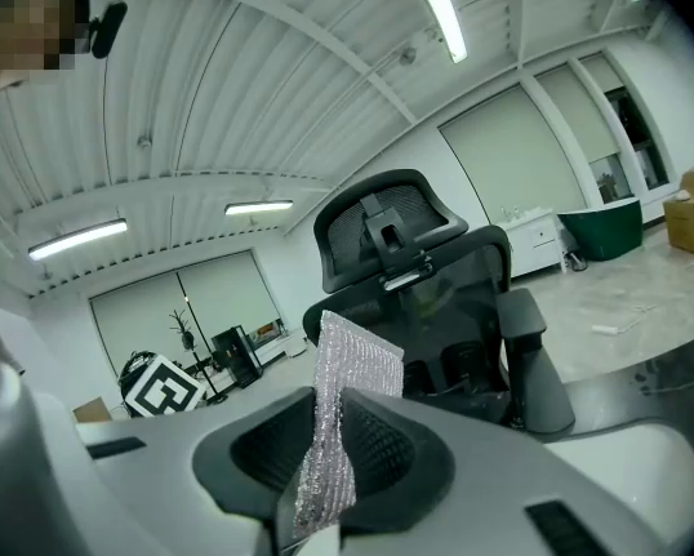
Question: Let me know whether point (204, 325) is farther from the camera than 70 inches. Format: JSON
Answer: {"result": true}

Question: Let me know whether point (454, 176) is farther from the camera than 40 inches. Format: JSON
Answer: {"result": true}

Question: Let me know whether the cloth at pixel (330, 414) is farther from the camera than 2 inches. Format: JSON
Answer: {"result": true}

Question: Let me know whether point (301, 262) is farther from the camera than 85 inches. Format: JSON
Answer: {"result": true}

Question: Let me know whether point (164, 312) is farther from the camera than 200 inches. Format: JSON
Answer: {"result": false}

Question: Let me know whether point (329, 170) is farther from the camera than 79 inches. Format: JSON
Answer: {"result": true}

